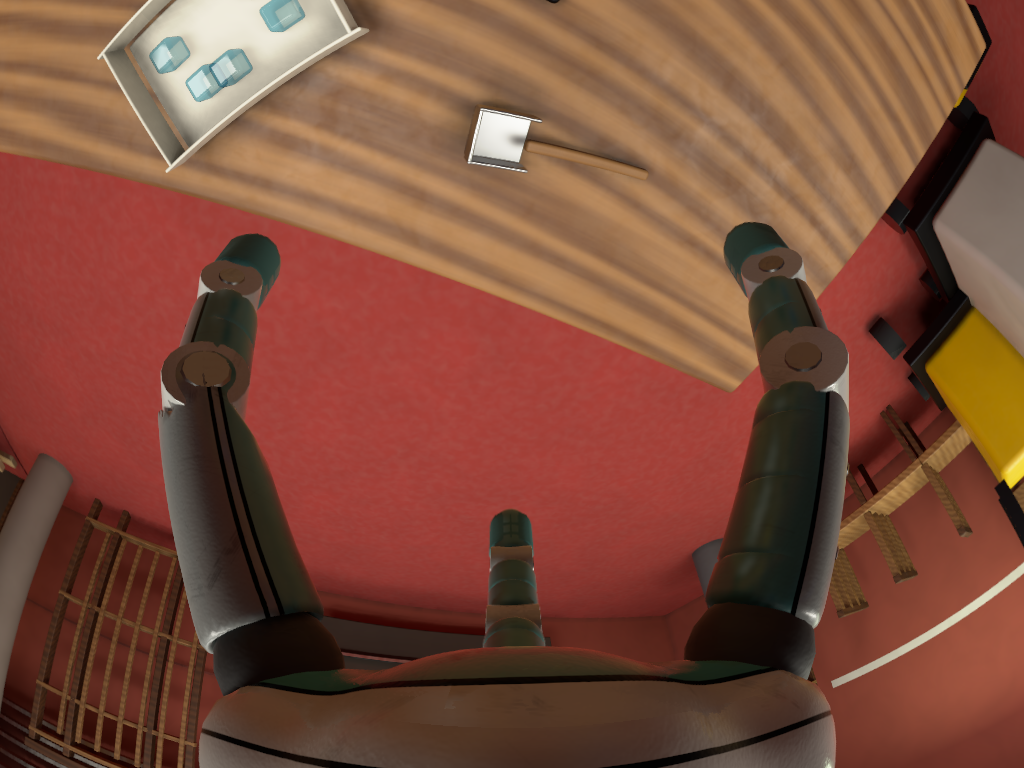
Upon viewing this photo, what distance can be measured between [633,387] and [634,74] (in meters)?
1.504

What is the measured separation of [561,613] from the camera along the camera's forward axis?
3833 mm

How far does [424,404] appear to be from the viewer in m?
1.719

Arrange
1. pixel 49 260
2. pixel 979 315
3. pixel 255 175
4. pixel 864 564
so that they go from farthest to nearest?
pixel 864 564
pixel 979 315
pixel 49 260
pixel 255 175

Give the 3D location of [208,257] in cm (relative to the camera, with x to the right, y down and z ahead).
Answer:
(-100.5, -41.9, 116.8)

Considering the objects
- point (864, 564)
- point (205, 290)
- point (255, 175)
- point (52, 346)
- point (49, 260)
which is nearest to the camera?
point (205, 290)

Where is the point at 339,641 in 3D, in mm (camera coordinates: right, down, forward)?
(-1298, 1937, 2726)

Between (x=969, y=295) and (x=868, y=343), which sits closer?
(x=969, y=295)

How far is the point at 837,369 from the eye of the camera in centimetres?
6.0

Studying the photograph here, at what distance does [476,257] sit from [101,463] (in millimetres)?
2908

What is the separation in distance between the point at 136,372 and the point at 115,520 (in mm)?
2003

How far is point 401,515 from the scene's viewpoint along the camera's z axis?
229.0cm

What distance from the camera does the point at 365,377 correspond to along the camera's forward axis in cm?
159.4

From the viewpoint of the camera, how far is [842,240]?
0.480 meters

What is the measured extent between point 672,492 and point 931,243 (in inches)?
74.90

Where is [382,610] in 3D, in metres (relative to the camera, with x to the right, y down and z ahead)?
(-1.083, 1.895, 3.220)

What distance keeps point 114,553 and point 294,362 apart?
2.325 m

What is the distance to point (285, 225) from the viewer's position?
45.23 inches

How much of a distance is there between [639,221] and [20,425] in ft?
11.671

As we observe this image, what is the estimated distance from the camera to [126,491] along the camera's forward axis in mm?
2031

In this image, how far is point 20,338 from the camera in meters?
1.168

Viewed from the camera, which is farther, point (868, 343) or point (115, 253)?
point (868, 343)

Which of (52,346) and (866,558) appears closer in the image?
(52,346)
